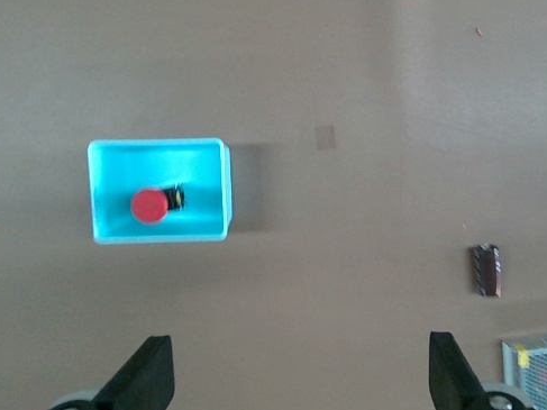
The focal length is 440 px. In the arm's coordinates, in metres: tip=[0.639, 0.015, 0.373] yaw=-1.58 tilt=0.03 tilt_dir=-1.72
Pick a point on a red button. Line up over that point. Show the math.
Red button: at (149, 203)
Going straight down, the gripper lands at: (313, 200)
Offset right in the image ~ -0.168 m
Offset up in the image ~ 0.014 m
Image right, in the arm's axes = (cos(yaw), sin(yaw)) = (cos(-1.58), sin(-1.58)) = (-0.009, -1.000)
Image up, in the arm's axes = (-sin(yaw), cos(yaw)) = (1.000, -0.009)
Move = offset right * image right + offset up * image up = -0.168 * (-0.009, -1.000) + 0.014 * (1.000, -0.009) = (0.016, 0.168) m
New position = tip + move = (0.639, 0.015) + (0.016, 0.168) = (0.655, 0.183) m
Distance to move = sqrt(0.016**2 + 0.168**2) = 0.169 m
Lined up to begin with (within 0.02 m)? 0.169 >= 0.02, so no
